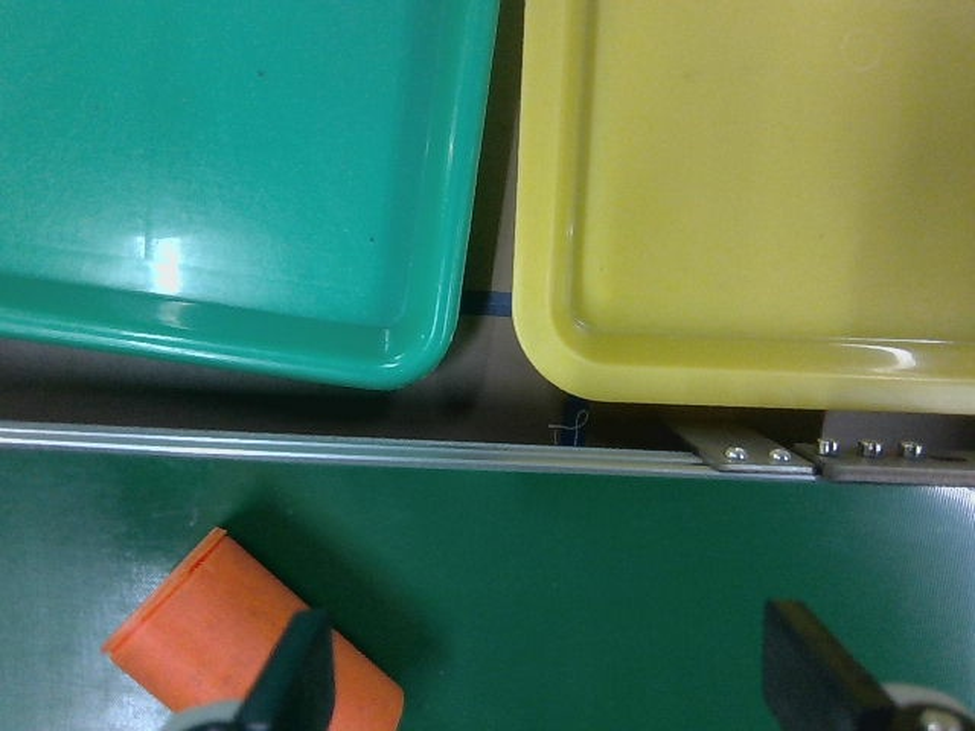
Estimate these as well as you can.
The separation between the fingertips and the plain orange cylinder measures 4.2 inches.
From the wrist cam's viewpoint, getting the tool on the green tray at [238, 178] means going up.
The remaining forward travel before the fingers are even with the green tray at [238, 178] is 5.1 inches.
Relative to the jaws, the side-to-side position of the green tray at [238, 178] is 4.3 inches left.
